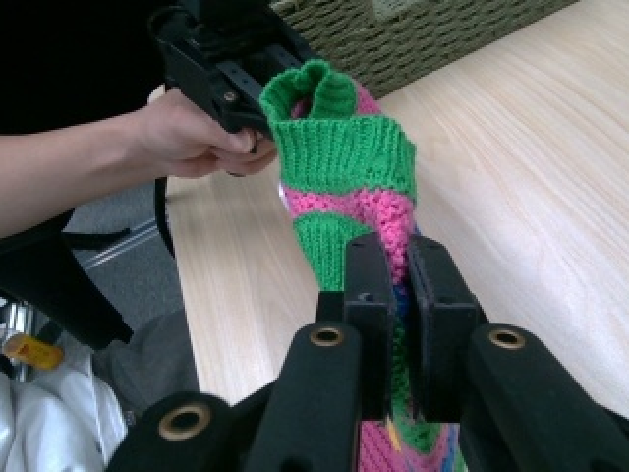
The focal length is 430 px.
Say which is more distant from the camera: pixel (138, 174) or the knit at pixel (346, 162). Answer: Pixel (138, 174)
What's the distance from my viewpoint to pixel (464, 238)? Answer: ~0.299 m
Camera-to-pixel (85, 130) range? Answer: ~0.325 m
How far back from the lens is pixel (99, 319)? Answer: ~0.584 m
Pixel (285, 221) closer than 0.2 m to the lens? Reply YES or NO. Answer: NO
